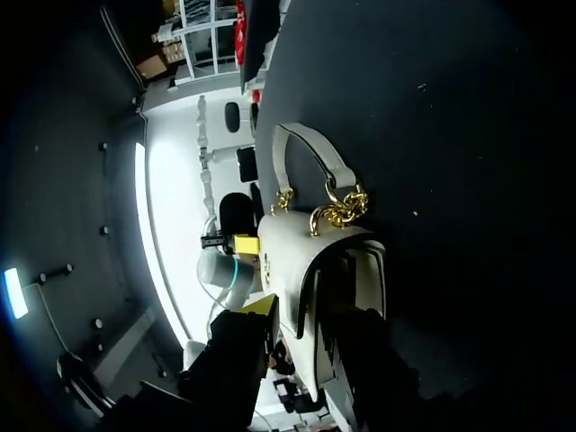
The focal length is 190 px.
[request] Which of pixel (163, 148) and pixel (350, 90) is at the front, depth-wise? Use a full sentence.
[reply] From the camera's viewpoint, the closer of pixel (163, 148) and pixel (350, 90) is pixel (350, 90).
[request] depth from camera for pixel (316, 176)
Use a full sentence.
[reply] From the viewpoint of this photo, pixel (316, 176) is 17.2 cm away.
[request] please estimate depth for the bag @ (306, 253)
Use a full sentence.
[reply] The bag @ (306, 253) sits 9.8 cm from the camera.
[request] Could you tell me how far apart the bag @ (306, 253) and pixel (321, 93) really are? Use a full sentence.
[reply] Between the bag @ (306, 253) and pixel (321, 93), the distance is 12.2 cm.
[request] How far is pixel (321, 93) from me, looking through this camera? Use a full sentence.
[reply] From the lens, pixel (321, 93) is about 12.4 cm away.
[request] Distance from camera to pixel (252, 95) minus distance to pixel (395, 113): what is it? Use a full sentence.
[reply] Subtracting the depth of pixel (395, 113) from that of pixel (252, 95) gives 268.2 cm.
